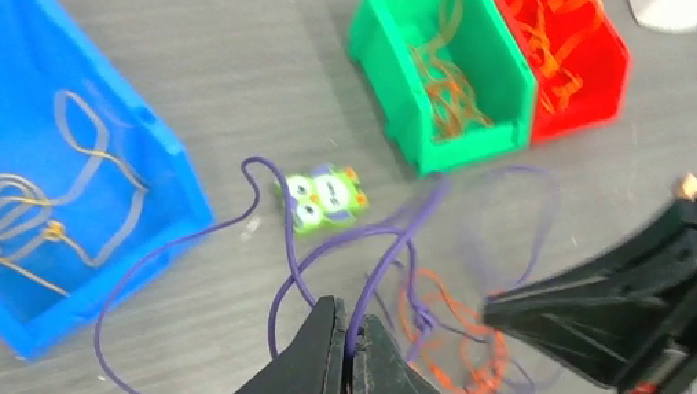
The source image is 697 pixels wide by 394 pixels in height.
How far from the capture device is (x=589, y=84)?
0.620m

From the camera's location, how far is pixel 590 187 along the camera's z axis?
604 mm

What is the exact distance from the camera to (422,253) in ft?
1.721

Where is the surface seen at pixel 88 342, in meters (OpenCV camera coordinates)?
(-0.188, 0.106, 0.424)

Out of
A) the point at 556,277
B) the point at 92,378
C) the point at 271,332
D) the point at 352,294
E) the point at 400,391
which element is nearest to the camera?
the point at 400,391

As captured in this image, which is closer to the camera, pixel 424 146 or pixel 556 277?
pixel 556 277

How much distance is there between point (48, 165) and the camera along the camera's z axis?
0.465m

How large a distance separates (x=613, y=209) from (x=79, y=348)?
508mm

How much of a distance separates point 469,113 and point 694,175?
0.278 m

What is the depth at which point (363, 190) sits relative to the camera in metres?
0.534

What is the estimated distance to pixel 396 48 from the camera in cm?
50.3

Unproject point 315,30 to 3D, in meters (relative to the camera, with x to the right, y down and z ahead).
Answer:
(-0.031, -0.160, 0.590)

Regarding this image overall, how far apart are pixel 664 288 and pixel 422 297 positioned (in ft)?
0.837

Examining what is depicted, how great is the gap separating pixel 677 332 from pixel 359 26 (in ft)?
1.268

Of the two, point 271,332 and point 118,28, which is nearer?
point 271,332

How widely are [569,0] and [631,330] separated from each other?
42.6 centimetres

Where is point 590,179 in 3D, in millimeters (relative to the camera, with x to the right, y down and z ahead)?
(250, -18, 609)

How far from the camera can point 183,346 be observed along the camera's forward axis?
440 mm

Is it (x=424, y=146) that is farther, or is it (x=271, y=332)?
(x=424, y=146)

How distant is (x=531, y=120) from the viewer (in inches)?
21.71

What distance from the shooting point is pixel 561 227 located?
22.64 inches

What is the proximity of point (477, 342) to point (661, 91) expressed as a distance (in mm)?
399

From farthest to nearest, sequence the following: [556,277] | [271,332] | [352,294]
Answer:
[352,294], [271,332], [556,277]
